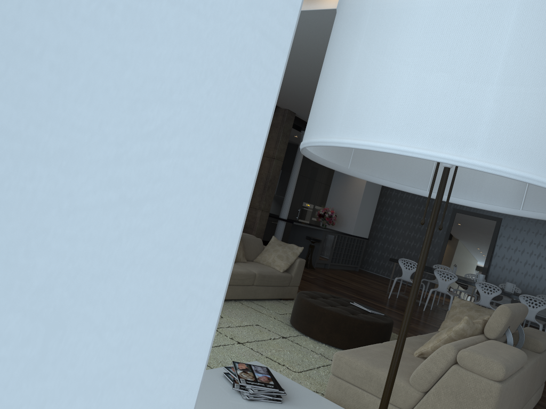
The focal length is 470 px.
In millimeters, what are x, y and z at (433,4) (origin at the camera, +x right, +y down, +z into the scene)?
(281, -351, 828)

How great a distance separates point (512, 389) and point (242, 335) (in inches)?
84.7

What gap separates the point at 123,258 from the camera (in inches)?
8.7

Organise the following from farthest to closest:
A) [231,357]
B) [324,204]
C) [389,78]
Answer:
1. [324,204]
2. [231,357]
3. [389,78]

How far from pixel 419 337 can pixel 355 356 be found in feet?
4.62

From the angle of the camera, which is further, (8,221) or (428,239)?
(428,239)

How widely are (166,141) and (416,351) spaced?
363 centimetres

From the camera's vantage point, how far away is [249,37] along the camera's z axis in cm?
25

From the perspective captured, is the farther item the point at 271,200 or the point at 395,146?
the point at 271,200

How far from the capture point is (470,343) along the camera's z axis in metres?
2.97

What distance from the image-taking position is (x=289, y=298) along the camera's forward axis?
245 inches

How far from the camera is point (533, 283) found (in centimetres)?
1109

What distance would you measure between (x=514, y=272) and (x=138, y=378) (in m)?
12.7

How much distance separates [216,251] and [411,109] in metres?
0.65

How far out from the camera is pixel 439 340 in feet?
11.2

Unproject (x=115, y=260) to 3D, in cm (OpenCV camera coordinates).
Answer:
(-7, 3, 22)

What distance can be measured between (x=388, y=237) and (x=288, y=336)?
940cm

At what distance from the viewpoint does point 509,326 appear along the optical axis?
336 centimetres

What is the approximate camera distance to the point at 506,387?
2.63 meters

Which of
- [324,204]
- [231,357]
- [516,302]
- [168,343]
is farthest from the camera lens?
[324,204]

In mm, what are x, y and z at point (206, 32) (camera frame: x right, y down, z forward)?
(-32, -84, 231)

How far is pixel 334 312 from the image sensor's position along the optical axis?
4.55 metres

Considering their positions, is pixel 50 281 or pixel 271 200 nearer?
pixel 50 281
